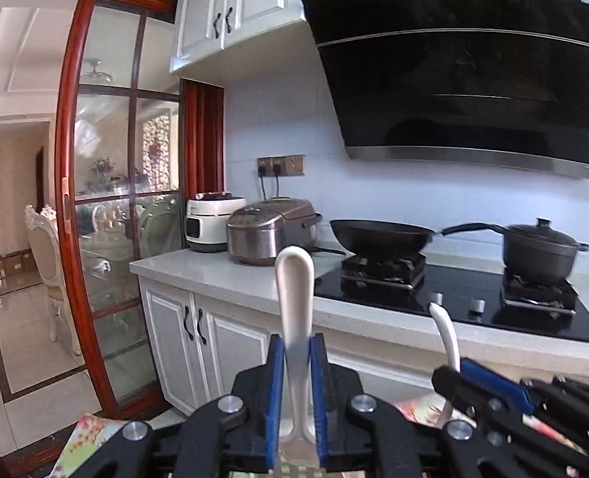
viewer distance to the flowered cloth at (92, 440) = 34.1 centimetres.
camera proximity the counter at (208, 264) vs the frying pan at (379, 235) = The frying pan.
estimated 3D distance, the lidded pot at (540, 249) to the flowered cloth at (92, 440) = 98.4 centimetres.
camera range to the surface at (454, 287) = 77.8 centimetres.
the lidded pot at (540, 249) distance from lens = 56.7 centimetres.
